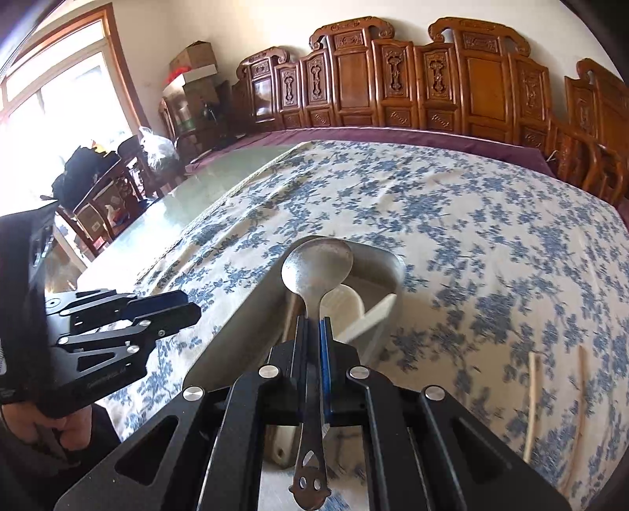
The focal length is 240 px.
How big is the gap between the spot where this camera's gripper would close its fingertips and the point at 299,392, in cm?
5.6

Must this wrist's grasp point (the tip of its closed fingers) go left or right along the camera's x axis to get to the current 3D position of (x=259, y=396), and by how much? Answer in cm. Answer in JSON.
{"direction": "left", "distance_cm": 1.8}

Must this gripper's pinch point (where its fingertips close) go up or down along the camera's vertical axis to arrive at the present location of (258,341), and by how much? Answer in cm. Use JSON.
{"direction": "down", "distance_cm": 4.1}

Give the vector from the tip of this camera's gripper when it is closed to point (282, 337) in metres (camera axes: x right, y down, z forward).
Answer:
(-0.032, 0.036, 0.106)

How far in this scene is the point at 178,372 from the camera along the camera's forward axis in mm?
229

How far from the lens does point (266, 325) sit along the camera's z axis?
0.242 m

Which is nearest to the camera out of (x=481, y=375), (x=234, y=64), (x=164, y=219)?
(x=481, y=375)

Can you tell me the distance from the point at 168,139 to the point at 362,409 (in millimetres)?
2106

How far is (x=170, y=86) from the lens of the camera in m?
1.285

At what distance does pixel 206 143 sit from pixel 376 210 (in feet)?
5.600

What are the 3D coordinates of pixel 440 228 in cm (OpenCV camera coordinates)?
(17.5, -5.1, 29.8)

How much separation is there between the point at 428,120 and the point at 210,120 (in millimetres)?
1522

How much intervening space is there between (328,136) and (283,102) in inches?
23.98

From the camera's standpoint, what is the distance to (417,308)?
22.8 cm

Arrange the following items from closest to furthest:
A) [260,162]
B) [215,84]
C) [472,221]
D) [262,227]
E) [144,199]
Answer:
[472,221] → [262,227] → [260,162] → [144,199] → [215,84]

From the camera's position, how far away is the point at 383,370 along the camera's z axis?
0.634ft

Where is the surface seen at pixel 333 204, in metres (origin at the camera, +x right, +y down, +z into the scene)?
(0.035, -0.102, 0.397)

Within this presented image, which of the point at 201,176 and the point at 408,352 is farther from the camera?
the point at 201,176

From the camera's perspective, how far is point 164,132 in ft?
5.084

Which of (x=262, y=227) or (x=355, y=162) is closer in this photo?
(x=262, y=227)

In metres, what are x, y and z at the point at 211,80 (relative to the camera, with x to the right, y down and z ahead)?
(-0.822, -1.493, 1.398)

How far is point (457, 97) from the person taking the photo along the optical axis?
2.554 feet

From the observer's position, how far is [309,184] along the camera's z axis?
47.1 centimetres

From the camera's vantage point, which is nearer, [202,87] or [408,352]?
[408,352]

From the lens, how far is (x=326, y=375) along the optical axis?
0.079 meters

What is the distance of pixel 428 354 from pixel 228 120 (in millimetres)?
2049

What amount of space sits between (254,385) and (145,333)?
0.317ft
